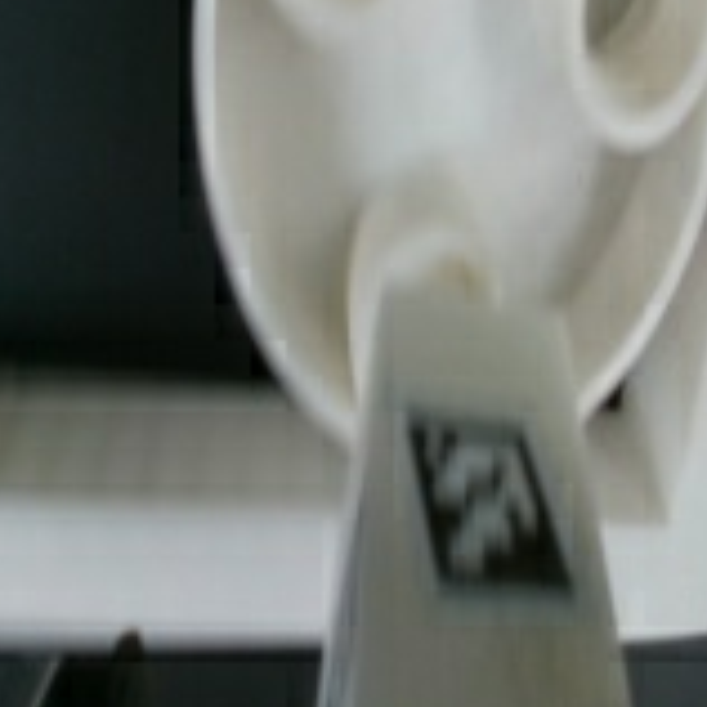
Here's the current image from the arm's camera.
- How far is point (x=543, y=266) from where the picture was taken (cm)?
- 16.3 centimeters
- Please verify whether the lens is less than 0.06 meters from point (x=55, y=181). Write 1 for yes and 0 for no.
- 0
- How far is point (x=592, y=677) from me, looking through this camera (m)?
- 0.087 meters
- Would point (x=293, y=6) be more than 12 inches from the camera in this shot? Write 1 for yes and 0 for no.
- 0
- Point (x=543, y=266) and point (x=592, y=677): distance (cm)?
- 8.5 centimeters
